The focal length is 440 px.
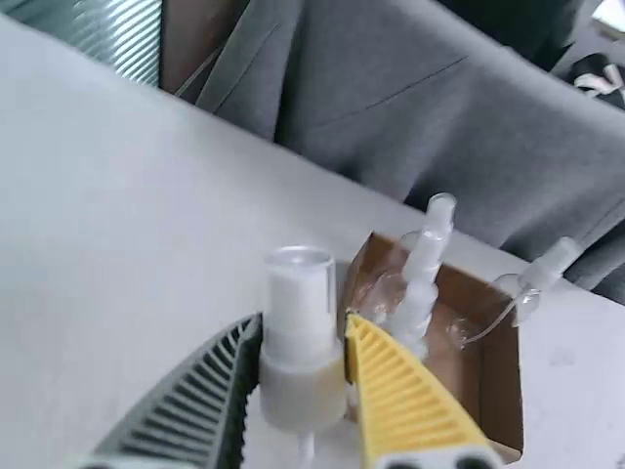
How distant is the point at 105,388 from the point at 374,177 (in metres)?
0.390

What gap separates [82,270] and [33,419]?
0.118 meters

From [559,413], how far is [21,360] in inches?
18.58

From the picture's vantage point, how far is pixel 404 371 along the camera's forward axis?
101 millimetres

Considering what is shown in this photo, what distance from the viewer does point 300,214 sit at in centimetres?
46.5

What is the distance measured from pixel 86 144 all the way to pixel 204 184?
122 mm

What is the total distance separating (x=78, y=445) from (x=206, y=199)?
0.769 ft

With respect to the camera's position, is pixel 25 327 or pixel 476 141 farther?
pixel 476 141

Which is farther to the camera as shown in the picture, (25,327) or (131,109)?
(131,109)

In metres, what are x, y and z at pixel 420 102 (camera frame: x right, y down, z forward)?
(0.120, -0.151, 0.500)

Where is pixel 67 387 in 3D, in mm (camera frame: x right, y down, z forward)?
(-177, 109, 319)

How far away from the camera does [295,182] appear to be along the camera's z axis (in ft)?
1.601

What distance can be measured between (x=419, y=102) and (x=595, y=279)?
1.042 feet

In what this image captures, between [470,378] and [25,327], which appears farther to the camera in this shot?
[470,378]

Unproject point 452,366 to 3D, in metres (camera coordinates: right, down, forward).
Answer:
(0.138, 0.130, 0.441)

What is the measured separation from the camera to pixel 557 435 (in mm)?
418

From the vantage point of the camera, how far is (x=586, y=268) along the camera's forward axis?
1.839 feet

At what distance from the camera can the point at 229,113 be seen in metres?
0.583

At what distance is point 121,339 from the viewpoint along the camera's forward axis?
13.65 inches

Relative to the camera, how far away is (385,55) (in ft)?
1.547

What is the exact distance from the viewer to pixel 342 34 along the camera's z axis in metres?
0.468
